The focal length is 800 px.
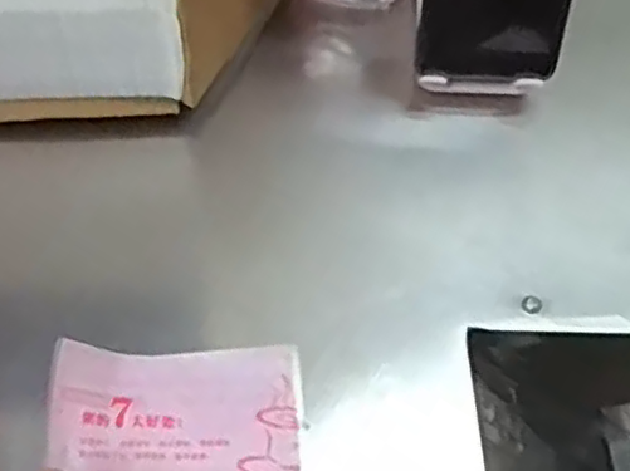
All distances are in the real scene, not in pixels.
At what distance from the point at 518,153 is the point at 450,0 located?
96 millimetres

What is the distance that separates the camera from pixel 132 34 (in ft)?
1.366

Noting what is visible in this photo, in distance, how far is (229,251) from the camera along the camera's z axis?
0.528m

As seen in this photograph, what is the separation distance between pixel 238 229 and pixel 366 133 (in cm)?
10.3

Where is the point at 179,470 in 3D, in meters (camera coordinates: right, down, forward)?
(-0.063, 0.107, 0.363)

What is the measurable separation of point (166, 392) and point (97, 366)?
35 millimetres

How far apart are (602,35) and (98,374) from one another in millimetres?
353

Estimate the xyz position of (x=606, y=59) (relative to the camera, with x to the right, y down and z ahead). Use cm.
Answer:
(16.8, -10.4, 49.6)

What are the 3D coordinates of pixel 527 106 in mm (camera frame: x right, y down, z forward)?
(121, -76, 485)

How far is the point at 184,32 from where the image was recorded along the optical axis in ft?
1.350

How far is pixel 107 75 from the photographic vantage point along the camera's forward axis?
0.439m

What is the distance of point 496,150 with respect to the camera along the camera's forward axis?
0.476 m

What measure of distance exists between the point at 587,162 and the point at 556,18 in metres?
0.082

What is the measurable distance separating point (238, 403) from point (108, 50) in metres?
0.202

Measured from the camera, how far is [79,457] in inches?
13.92

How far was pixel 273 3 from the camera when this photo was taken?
1.722 feet

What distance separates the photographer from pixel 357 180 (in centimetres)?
48.7

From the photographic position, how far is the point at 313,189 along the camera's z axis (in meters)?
0.494
